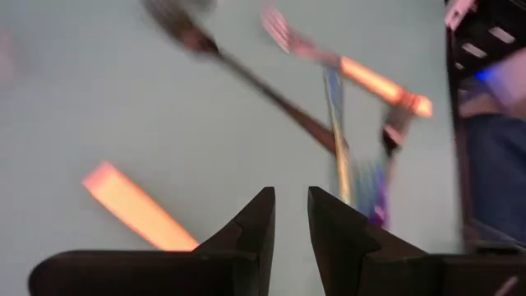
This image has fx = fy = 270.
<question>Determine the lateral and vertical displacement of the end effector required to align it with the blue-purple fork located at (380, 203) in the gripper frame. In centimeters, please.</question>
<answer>right 9.0; down 6.7</answer>
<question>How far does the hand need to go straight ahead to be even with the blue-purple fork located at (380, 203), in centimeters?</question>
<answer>10.6</answer>
